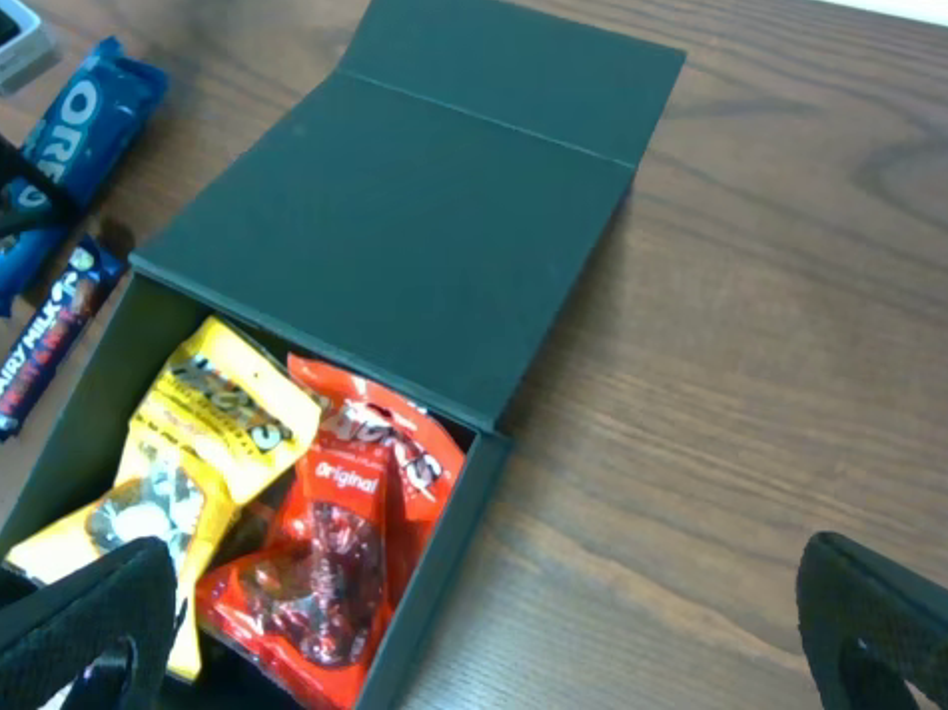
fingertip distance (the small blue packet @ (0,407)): 0.42 metres.
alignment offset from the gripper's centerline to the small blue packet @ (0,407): Left: 0.29 metres and down: 0.13 metres.
